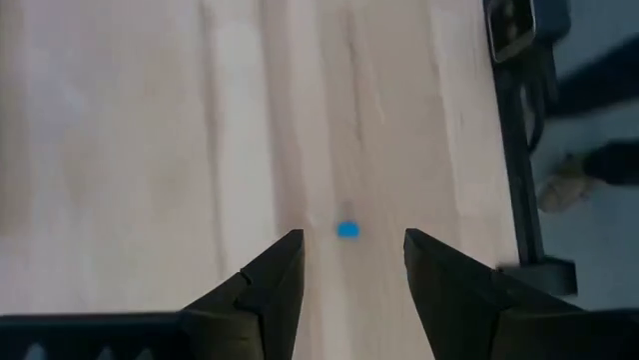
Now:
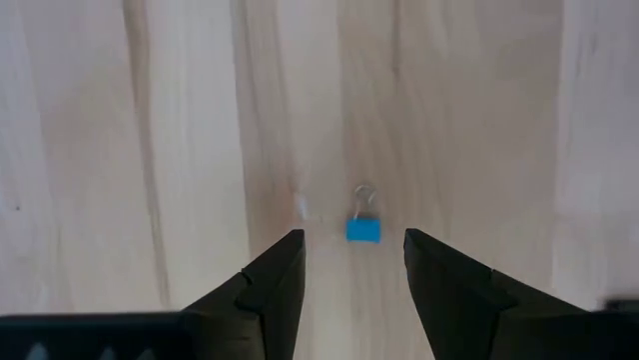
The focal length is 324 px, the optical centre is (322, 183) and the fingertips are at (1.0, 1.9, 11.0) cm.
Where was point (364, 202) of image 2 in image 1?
[347, 212]
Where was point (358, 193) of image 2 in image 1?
[343, 207]
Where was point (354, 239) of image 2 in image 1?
[342, 236]
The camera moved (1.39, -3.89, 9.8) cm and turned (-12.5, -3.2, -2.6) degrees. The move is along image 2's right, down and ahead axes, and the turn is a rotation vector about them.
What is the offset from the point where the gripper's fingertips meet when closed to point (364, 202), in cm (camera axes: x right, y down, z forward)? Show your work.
Same point in image 1: (347, 212)
Lens distortion: small
With the camera's turn undone = (347, 212) rotated by (12.5, 3.2, 2.6) degrees = (366, 143)
Disparity in y = 143 - 202 = -59 px
Pixels from centre = 143 - 183 = -40 px
Depth = (focal length * move down - pixels from centre * move ahead) / disparity = (324 * (-3.89) - (-40) * 9.8) / (-59) = (-1260.36 - (-392)) / (-59) = -868.36 / (-59) = 14.7 cm
Right of the camera = (x - centre x) * depth / focal length = (364 - 322) * 14.7 / 324 = 1.9 cm
Down from the camera = (y - centre y) * depth / focal length = (202 - 183) * 14.7 / 324 = 0.9 cm
Offset = (right, down, depth) - fingertips = (1.9, 0.9, 14.7) - (1.0, 1.9, 11.0) = (0.9, -1.0, 3.7) cm
Between the fingers? no
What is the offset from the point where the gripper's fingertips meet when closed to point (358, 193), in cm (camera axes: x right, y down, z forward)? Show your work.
Same point in image 1: (343, 207)
Lens distortion: small
With the camera's turn undone = (343, 207) rotated by (12.5, 3.2, 2.6) degrees = (362, 137)
Disparity in y = 137 - 193 = -56 px
Pixels from centre = 137 - 183 = -46 px
Depth = (focal length * move down - pixels from centre * move ahead) / disparity = (324 * (-3.89) - (-46) * 9.8) / (-56) = (-1260.36 - (-450.8)) / (-56) = -809.56 / (-56) = 14.5 cm
Right of the camera = (x - centre x) * depth / focal length = (358 - 322) * 14.5 / 324 = 1.6 cm
Down from the camera = (y - centre y) * depth / focal length = (193 - 183) * 14.5 / 324 = 0.4 cm
Offset = (right, down, depth) - fingertips = (1.6, 0.4, 14.5) - (1.0, 1.9, 11.0) = (0.6, -1.5, 3.5) cm
Between the fingers? no
